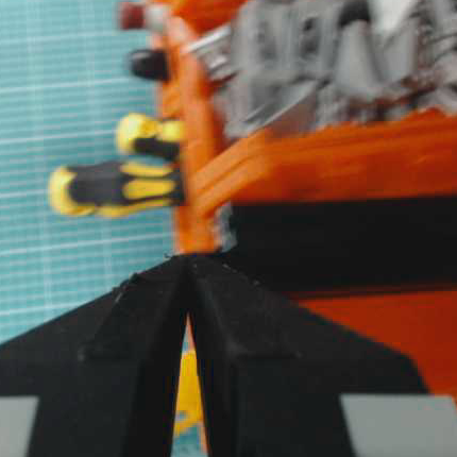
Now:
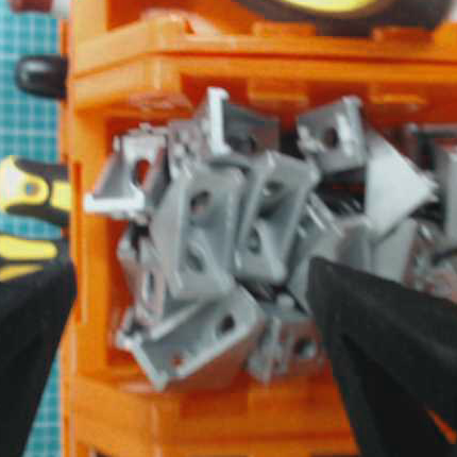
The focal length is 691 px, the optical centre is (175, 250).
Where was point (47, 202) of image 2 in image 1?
[155, 137]
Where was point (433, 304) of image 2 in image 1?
on the gripper
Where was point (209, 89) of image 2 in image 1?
out of view
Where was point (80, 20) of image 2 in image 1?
out of view
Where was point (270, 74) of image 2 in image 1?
out of view
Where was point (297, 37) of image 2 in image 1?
out of view
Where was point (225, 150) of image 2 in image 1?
out of view
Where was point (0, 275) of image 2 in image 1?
[130, 186]
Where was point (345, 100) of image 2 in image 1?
out of view
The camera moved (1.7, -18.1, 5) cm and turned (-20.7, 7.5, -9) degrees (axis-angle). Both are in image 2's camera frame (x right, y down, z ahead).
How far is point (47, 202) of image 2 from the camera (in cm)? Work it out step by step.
In image 1: (155, 137)
Lens distortion: small
Corrected for the turn = (155, 137) rotated by (20.7, -7.5, 9) degrees = (96, -161)
Disparity in y = -161 − 202 = -363 px
Pixels from centre = -161 − 250 = -411 px
Depth = (focal length × move down − pixels from centre × move ahead) / disparity = (691 × (-18.1) − (-411) × 5) / (-363) = (-12507.1 − (-2055)) / (-363) = -10452.1 / (-363) = 28.8 cm
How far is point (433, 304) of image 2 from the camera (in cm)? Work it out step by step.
In image 1: it moves with the camera, so can't triangulate
Depth ≈ 11.2 cm
